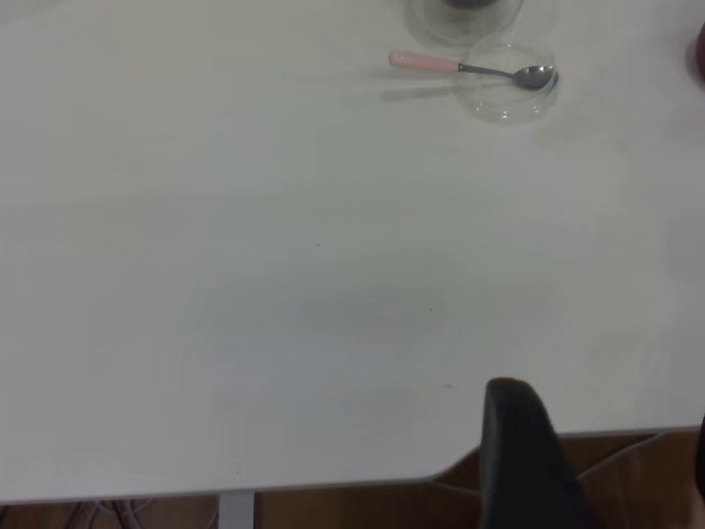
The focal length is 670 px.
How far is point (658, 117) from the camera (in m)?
0.570
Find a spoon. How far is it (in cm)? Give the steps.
Location: (532, 77)
Opposite edges: (390, 62), (550, 79)
Size in the image = √((550 − 390)² + (79 − 62)²) = 161 px
Actual size ≈ 13.9 cm
Depth = focal length × actual size ÷ size in the image = 670 × 13.9 ÷ 161 = 57.8 cm
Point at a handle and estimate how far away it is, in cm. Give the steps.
Location: (402, 60)
Opposite edges: (388, 56), (458, 70)
Size in the image = √((458 − 388)² + (70 − 56)²) = 71 px
Actual size ≈ 6.2 cm
Depth = focal length × actual size ÷ size in the image = 670 × 6.2 ÷ 71 = 58.5 cm
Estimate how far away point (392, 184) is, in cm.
54.9
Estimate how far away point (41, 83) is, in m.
0.602
